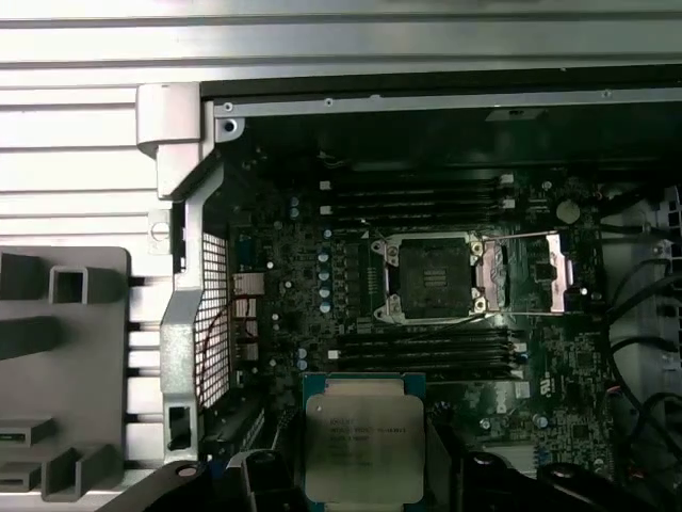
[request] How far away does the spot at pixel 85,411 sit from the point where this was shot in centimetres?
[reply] 36.1
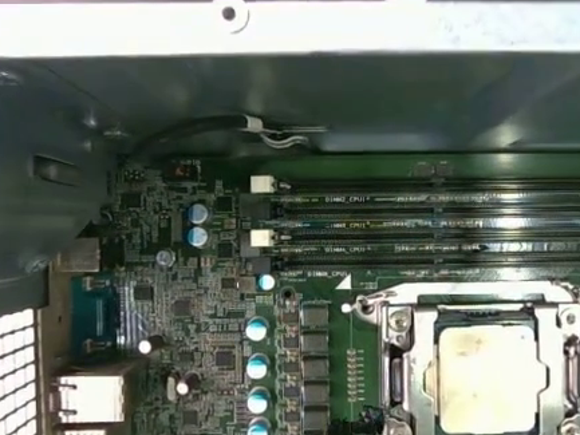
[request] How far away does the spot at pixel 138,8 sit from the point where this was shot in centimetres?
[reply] 7.1
